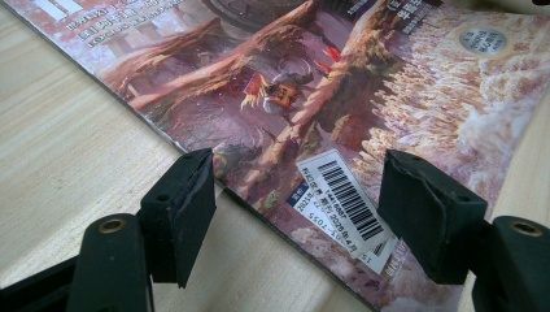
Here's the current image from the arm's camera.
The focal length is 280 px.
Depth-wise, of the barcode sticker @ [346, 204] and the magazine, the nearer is the barcode sticker.
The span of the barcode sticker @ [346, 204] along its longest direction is 0.042 metres.
